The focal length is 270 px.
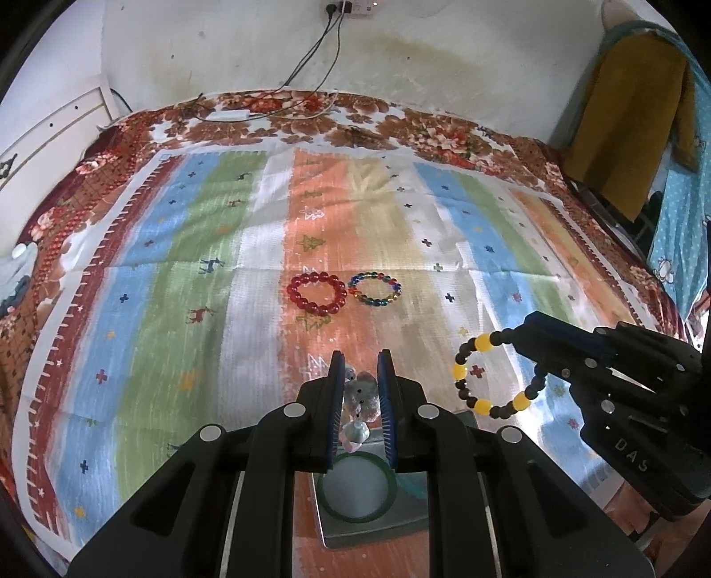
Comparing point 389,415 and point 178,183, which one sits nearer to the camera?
point 389,415

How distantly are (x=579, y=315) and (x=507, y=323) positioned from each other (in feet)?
0.752

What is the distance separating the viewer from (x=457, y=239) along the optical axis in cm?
46.3

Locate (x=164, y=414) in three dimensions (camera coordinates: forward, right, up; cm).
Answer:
(19.8, -19.3, -11.9)

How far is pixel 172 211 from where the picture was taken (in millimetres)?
387

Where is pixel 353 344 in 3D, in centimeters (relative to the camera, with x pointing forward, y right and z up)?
(30.3, -0.8, -5.7)

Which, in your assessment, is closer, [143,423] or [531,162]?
[143,423]

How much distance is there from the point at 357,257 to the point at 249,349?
0.201 metres

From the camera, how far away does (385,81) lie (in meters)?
0.773

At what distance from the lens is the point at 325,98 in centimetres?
76.7

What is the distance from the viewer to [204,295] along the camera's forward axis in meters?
0.300

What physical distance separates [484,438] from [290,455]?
0.056 meters

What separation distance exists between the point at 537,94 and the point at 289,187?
47.25 inches

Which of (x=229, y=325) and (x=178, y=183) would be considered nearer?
(x=229, y=325)

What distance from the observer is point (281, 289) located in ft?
1.095

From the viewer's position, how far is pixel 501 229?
0.543 m

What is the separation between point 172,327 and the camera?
26.1cm

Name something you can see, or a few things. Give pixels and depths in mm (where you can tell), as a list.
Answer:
- red bracelet (317,294)
- multicolour bracelet (375,289)
- black-and-yellow bead bracelet (493,375)
- shallow grey tray (330,535)
- bed (147,285): 288 mm
- green bangle (357,518)
